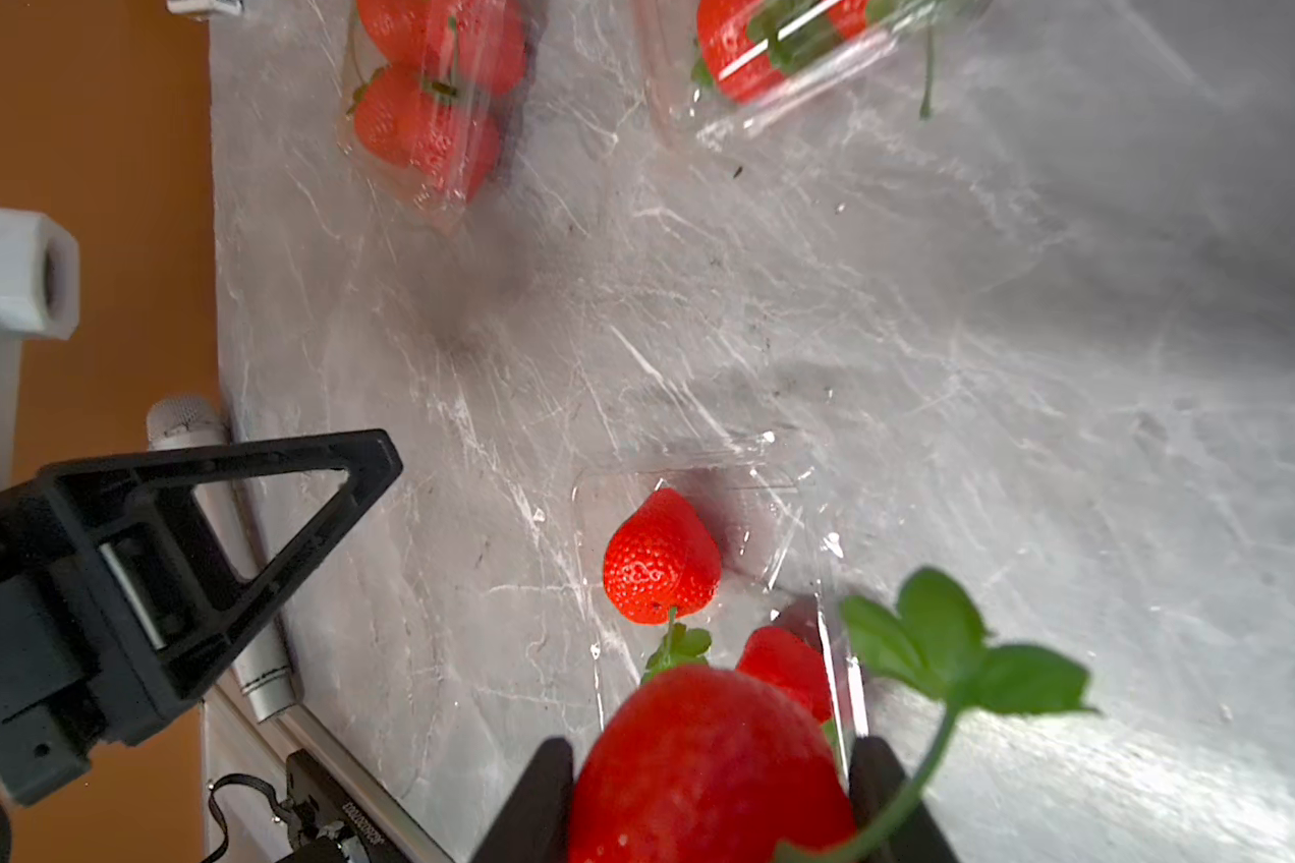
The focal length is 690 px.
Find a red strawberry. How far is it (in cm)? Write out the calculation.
Pixel: (711, 774)
Endpoints: (569, 837), (845, 837)
Size in the image = 845 − 569 = 276 px
Real size ≈ 3.0 cm
Depth = focal length × real size / size in the image = 690 × 3.0 / 276 = 7.5 cm
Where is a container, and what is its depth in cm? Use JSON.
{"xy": [812, 7], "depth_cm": 17.2}
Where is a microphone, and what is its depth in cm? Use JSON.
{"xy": [181, 422], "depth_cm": 50.2}
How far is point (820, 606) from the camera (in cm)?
22.0
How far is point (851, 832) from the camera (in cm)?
7.5
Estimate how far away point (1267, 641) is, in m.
0.150
